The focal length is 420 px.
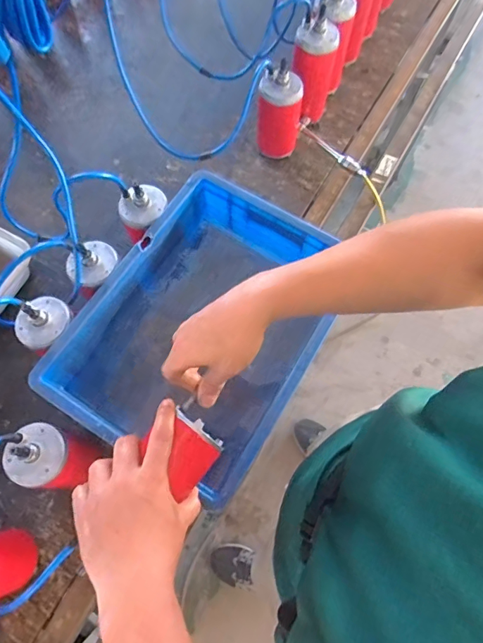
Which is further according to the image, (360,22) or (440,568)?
(360,22)

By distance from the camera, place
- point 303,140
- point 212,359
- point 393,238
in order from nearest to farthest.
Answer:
point 393,238 → point 212,359 → point 303,140

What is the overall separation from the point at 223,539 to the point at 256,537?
0.337 ft

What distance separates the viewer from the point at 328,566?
0.36 m

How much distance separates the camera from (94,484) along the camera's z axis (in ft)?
1.38

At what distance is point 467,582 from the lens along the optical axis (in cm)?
22.8

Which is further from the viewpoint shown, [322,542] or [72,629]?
[72,629]

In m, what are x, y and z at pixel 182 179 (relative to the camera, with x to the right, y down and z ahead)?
(-0.116, -0.278, 0.825)

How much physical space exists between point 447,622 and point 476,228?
29.5 centimetres

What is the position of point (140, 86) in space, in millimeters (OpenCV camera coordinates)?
(-209, -487, 879)

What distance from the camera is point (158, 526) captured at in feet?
1.24

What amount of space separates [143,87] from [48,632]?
3.138 ft

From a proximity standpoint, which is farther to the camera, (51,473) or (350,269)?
(51,473)

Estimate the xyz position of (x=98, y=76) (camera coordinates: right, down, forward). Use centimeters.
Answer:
(-30.0, -51.7, 89.3)

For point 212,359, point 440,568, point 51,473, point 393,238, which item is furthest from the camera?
point 51,473

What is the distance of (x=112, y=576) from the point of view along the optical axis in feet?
1.13

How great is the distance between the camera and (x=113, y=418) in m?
0.63

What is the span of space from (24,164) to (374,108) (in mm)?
704

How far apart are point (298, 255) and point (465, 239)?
32.7 cm

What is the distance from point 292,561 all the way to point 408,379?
1121mm

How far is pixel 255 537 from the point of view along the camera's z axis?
1292 millimetres

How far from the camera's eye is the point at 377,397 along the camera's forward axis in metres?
1.43

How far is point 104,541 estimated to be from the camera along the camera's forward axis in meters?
0.37
